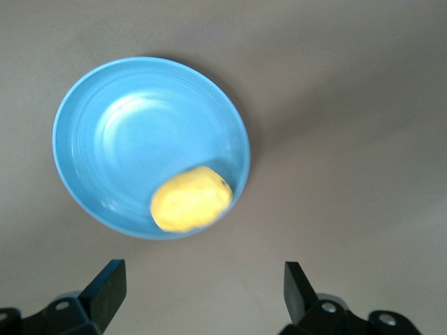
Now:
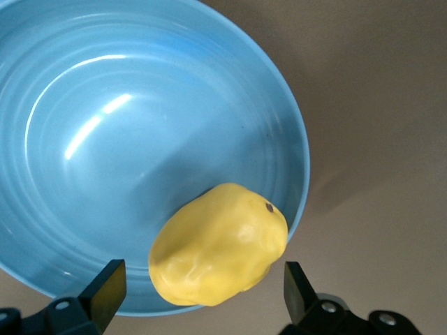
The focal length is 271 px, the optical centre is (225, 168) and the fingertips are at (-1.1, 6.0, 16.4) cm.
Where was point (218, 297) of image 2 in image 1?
[187, 225]
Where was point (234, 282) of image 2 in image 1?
[197, 217]
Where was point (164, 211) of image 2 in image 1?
[166, 174]
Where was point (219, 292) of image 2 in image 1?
[188, 222]
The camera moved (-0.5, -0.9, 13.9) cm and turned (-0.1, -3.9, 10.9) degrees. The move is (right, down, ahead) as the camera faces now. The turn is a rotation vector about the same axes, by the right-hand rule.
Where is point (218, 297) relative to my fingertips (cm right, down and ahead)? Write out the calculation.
Same point in image 1: (187, 225)
Lens distortion: small
Corrected for the turn = (187, 225) rotated by (0.1, 3.9, -10.9) degrees = (217, 229)
Parallax in y = 229 - 297 = -68 px
Pixels from centre = 229 - 168 = 61 px
Depth = (focal length * move down - pixels from centre * move ahead) / parallax = (271 * (-0.9) - 61 * 13.9) / (-68) = (-243.9 - 847.9) / (-68) = -1091.8 / (-68) = 16.1 cm
Right of the camera = (x - centre x) * depth / focal length = (218 - 225) * 16.1 / 271 = -0.4 cm
Down from the camera = (y - centre y) * depth / focal length = (297 - 168) * 16.1 / 271 = 7.7 cm
Offset = (right, down, depth) - fingertips = (-0.4, 7.7, 16.1) - (-1.1, 6.0, 16.4) = (0.7, 1.7, -0.3) cm
Would closing now pinch that exact spot? maybe
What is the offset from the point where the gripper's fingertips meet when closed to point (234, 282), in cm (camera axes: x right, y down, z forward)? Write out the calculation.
Same point in image 1: (197, 217)
Lens distortion: small
Corrected for the turn = (197, 217) rotated by (0.1, 3.9, -10.9) degrees = (225, 219)
Parallax in y = 219 - 282 = -63 px
Pixels from centre = 219 - 168 = 51 px
Depth = (focal length * move down - pixels from centre * move ahead) / parallax = (271 * (-0.9) - 51 * 13.9) / (-63) = (-243.9 - 708.9) / (-63) = -952.8 / (-63) = 15.1 cm
Right of the camera = (x - centre x) * depth / focal length = (234 - 225) * 15.1 / 271 = 0.5 cm
Down from the camera = (y - centre y) * depth / focal length = (282 - 168) * 15.1 / 271 = 6.4 cm
Offset = (right, down, depth) - fingertips = (0.5, 6.4, 15.1) - (-1.1, 6.0, 16.4) = (1.6, 0.4, -1.3) cm
Would closing now pinch that exact spot? yes
